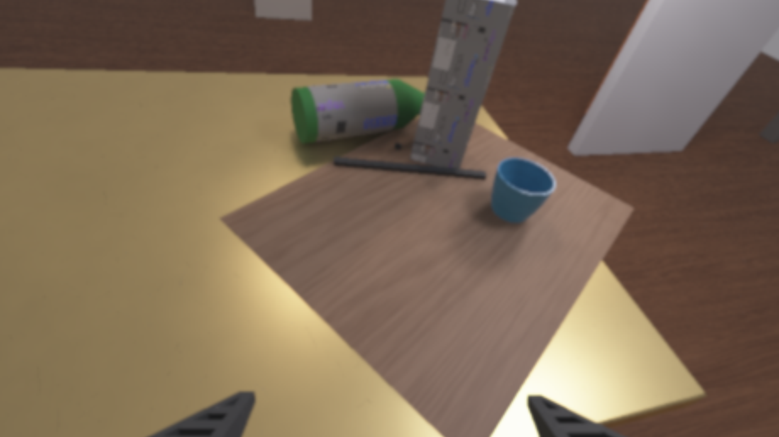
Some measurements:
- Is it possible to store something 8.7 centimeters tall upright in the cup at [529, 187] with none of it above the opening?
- No.
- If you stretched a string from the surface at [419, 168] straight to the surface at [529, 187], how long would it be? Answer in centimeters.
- 13.7 centimeters.
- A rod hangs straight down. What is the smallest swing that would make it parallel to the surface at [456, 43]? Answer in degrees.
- 0°.
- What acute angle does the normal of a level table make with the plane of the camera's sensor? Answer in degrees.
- 45°.
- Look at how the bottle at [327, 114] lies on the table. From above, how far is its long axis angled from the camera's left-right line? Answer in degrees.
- 26°.
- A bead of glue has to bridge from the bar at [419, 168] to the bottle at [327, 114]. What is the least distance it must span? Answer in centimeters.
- 2.9 centimeters.
